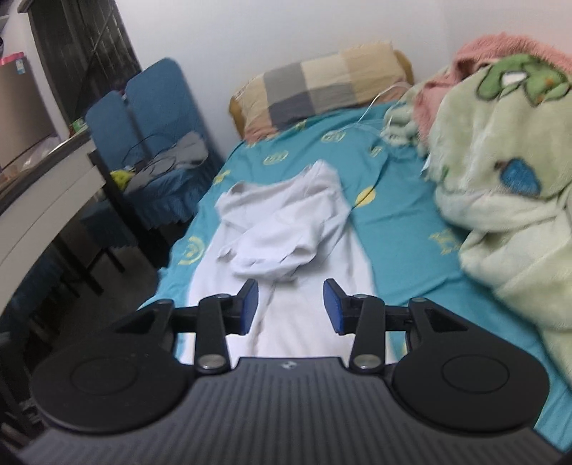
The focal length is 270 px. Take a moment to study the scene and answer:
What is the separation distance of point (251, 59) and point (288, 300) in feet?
3.713

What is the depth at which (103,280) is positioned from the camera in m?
1.338

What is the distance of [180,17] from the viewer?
0.923 metres

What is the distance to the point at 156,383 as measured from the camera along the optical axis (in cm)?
4.6

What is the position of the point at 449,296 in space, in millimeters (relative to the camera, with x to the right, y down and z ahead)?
(200, 93, 284)

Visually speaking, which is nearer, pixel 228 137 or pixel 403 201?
pixel 403 201

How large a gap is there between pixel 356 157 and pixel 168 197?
2.674ft

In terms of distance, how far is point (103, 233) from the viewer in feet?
3.656

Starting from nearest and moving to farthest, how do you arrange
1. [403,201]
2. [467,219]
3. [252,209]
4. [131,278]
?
1. [467,219]
2. [403,201]
3. [252,209]
4. [131,278]

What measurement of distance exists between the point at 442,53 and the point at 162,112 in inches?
56.27

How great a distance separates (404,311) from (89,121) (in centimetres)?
173.9

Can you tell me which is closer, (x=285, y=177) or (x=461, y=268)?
(x=461, y=268)

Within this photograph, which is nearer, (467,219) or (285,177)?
(467,219)

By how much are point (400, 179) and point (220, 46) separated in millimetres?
1057

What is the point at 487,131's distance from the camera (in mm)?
254

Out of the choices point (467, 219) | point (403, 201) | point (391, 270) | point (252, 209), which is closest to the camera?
point (467, 219)

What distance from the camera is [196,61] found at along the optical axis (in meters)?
1.076

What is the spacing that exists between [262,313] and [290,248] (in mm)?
94

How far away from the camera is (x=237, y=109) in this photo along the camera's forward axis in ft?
3.568

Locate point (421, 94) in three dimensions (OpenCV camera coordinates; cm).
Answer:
(29.8, -29.2, 50.2)

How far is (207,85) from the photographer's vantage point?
3.780ft

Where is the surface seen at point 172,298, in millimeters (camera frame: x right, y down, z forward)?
(-207, 132, 423)

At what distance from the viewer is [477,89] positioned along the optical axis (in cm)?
28.5
